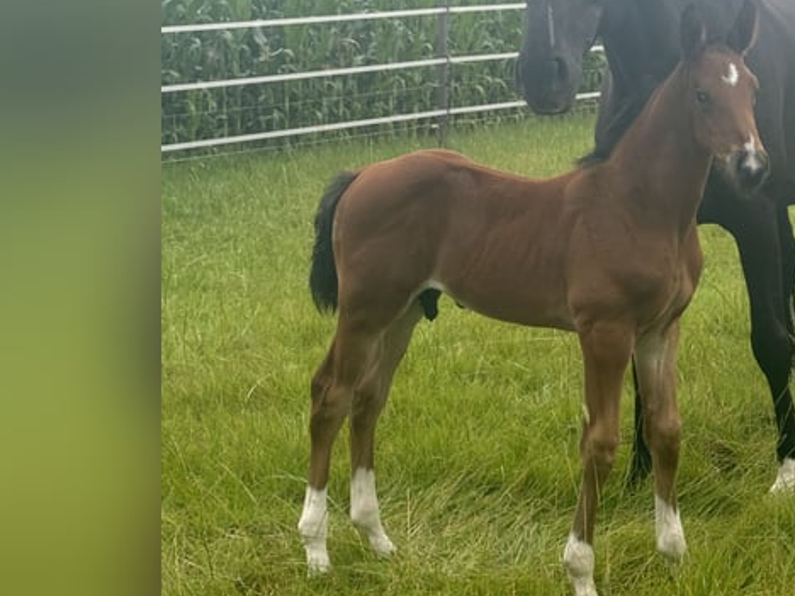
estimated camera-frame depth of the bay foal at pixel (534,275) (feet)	13
